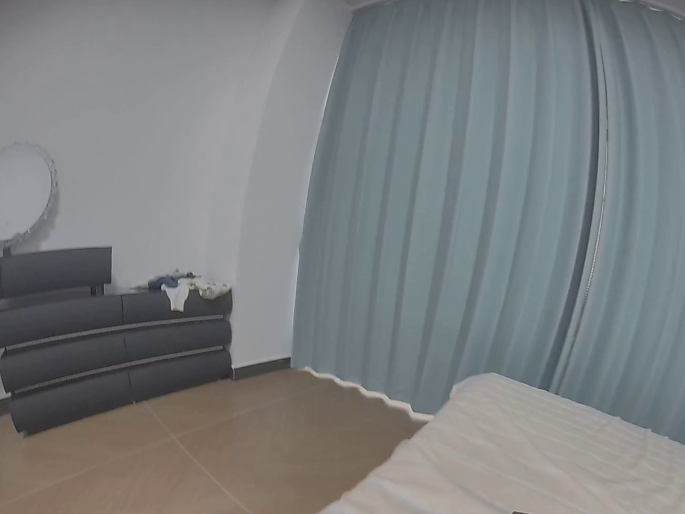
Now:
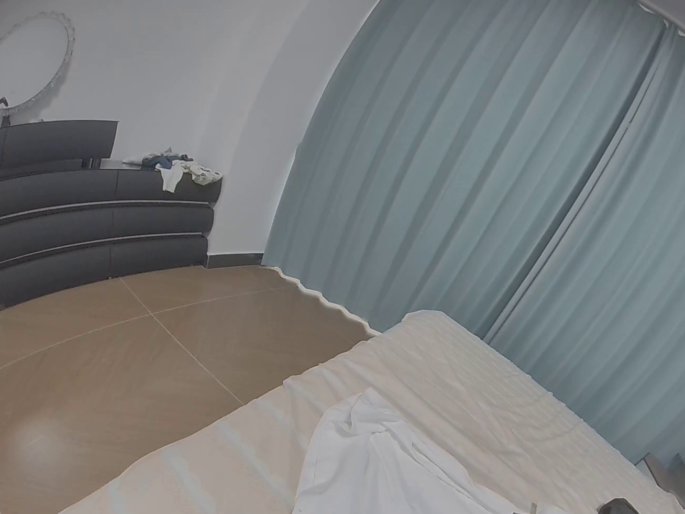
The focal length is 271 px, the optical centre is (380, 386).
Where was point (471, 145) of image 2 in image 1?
[465, 188]
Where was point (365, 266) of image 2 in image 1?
[395, 346]
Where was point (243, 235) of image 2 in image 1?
[265, 341]
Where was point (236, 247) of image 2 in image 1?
[261, 355]
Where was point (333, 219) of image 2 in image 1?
[351, 305]
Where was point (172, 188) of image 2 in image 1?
[181, 307]
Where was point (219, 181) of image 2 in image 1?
[228, 292]
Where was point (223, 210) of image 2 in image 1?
[239, 320]
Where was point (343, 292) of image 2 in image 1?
[380, 378]
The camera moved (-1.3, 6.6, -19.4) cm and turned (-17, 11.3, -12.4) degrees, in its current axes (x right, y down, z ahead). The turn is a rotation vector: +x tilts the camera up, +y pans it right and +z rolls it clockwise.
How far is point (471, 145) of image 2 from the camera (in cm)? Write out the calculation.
Same point in image 1: (465, 188)
Lens distortion: too large to triangulate
Depth by eye ≈ 105.4 cm
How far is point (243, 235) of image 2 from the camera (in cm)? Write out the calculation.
Same point in image 1: (265, 341)
Lens distortion: too large to triangulate
Depth by eye ≈ 151.6 cm
